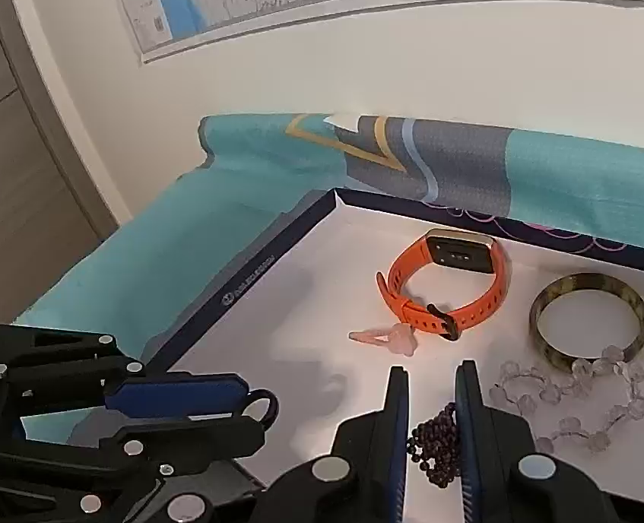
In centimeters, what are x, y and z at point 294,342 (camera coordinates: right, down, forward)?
(-1.7, 4.8, 27.4)

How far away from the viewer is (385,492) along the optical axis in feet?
0.246

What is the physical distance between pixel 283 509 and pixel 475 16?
300 millimetres

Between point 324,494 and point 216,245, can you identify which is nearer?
point 324,494

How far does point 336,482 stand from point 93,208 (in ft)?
4.974

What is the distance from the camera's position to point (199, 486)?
8.79 inches

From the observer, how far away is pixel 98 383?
0.178 m

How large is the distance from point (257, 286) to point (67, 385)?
15.5 cm

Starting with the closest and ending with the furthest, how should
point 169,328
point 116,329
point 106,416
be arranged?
1. point 106,416
2. point 169,328
3. point 116,329

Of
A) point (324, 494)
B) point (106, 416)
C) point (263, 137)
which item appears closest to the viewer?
point (324, 494)

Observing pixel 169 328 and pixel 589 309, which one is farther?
pixel 169 328

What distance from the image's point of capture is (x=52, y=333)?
0.196 meters

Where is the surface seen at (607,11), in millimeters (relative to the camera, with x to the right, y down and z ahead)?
(151, -144, 197)

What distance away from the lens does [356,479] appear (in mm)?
78

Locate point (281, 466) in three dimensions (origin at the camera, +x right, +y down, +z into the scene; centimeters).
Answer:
(-2.3, 10.0, 21.4)

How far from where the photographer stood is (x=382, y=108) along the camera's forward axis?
0.379 m

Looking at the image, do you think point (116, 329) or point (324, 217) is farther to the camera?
point (116, 329)

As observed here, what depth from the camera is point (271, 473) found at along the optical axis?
213mm

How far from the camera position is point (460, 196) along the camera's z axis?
0.345 metres

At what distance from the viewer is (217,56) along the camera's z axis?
1.700ft

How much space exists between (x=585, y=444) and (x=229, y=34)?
1.646 ft

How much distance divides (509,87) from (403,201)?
108 mm

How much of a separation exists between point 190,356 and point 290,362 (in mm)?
66
